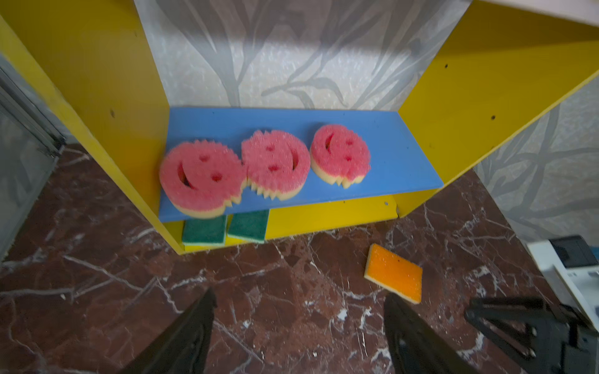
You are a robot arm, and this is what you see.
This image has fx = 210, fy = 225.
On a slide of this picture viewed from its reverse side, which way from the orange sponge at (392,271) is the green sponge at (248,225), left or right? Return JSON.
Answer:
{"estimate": "right"}
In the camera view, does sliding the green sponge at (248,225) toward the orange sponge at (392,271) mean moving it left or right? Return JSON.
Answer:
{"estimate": "right"}
